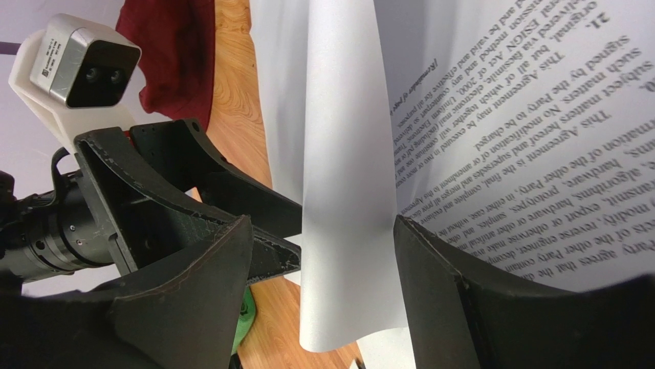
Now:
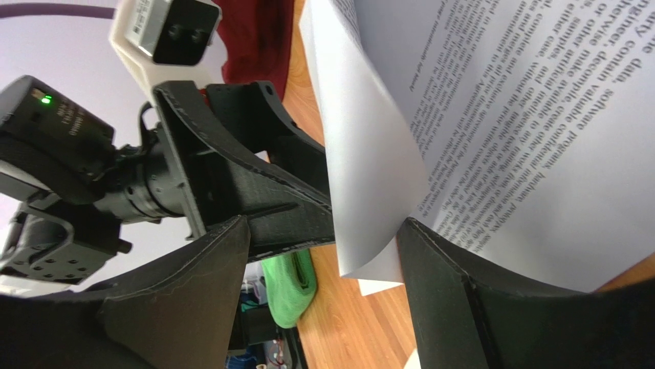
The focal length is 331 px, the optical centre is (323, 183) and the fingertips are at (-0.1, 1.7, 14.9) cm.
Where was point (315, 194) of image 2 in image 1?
[257, 231]
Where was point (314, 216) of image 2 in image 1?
[258, 252]
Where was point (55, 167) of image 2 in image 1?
out of view
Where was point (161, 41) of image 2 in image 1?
[76, 84]
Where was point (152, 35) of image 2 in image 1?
[66, 79]
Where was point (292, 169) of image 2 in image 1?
[228, 202]
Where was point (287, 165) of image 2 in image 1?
[220, 200]
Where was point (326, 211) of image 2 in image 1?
[270, 247]
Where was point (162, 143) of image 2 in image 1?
[85, 192]
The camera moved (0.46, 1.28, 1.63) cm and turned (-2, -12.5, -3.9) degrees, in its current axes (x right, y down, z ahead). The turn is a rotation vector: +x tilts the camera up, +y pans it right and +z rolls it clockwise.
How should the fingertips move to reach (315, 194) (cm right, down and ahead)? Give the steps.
Match in image 1: (257, 231)
Lens distortion: small
Without the rotation = (257, 231) rotated by (2, 12.5, 3.9) degrees = (328, 216)
Parallax in y = 216 − 194 = 22 px
Pixels from centre = 216 − 183 = 33 px
Depth = (focal length × move down − pixels from centre × move ahead) / parallax = (331 × 1.28 − 33 × 1.63) / 22 = (423.68 − 53.79) / 22 = 369.89 / 22 = 16.8 cm
Right of the camera = (x − centre x) × depth / focal length = (315 − 323) × 16.8 / 331 = -0.4 cm
Down from the camera = (y − centre y) × depth / focal length = (194 − 183) × 16.8 / 331 = 0.6 cm
Offset = (right, down, depth) − fingertips = (-0.4, 0.6, 16.8) − (-0.1, 1.7, 14.9) = (-0.3, -1.1, 1.9) cm
Between the fingers? no
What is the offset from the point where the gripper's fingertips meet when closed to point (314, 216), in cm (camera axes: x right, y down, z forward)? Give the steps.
Match in image 1: (258, 252)
Lens distortion: small
Without the rotation = (258, 252) rotated by (2, 12.5, 3.9) degrees = (327, 237)
Parallax in y = 237 − 216 = 21 px
Pixels from centre = 237 − 183 = 54 px
Depth = (focal length × move down − pixels from centre × move ahead) / parallax = (331 × 1.28 − 54 × 1.63) / 21 = (423.68 − 88.02) / 21 = 335.66 / 21 = 16.0 cm
Right of the camera = (x − centre x) × depth / focal length = (314 − 323) × 16.0 / 331 = -0.4 cm
Down from the camera = (y − centre y) × depth / focal length = (216 − 183) × 16.0 / 331 = 1.6 cm
Offset = (right, down, depth) − fingertips = (-0.4, 1.6, 16.0) − (-0.1, 1.7, 14.9) = (-0.3, -0.1, 1.1) cm
Between the fingers? maybe
